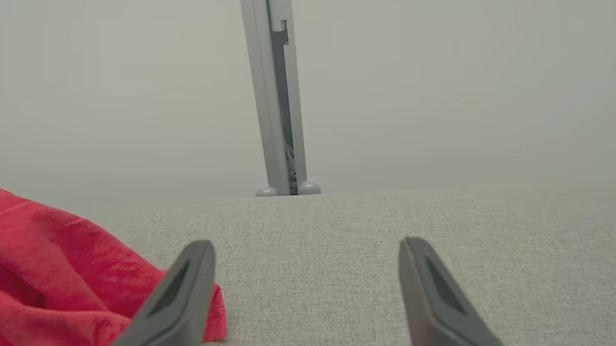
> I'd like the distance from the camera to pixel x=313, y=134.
Around 75 cm
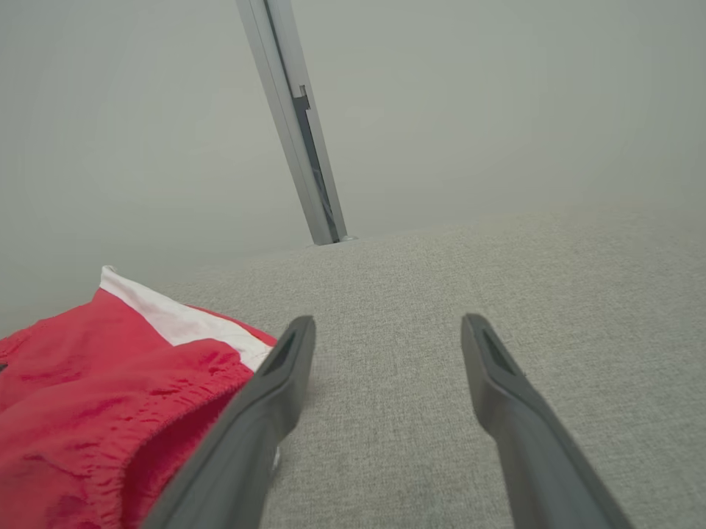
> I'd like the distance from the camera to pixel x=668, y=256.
Around 25 cm
